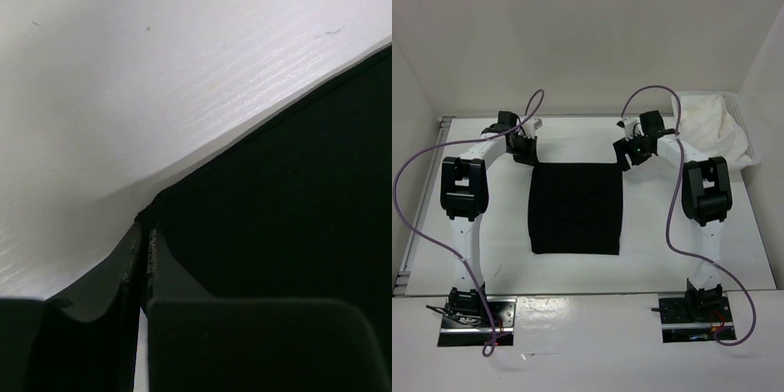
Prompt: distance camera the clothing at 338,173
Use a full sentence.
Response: From where the picture was taken, the clothing at 338,173 is about 17.7 cm away.

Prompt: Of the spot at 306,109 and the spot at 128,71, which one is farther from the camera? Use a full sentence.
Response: Checking the spot at 128,71 against the spot at 306,109, the farther from the camera turns out to be the spot at 306,109.

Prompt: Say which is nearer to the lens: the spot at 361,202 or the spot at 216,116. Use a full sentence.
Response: Between the spot at 361,202 and the spot at 216,116, the one closer to the camera is the spot at 216,116.

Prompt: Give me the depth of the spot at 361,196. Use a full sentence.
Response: Seen from the camera, the spot at 361,196 lies at a depth of 18.5 cm.

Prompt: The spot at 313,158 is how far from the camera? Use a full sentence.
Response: The distance between the lens and the spot at 313,158 is 17.1 cm.

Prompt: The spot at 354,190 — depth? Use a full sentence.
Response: The spot at 354,190 sits 18.3 cm from the camera.

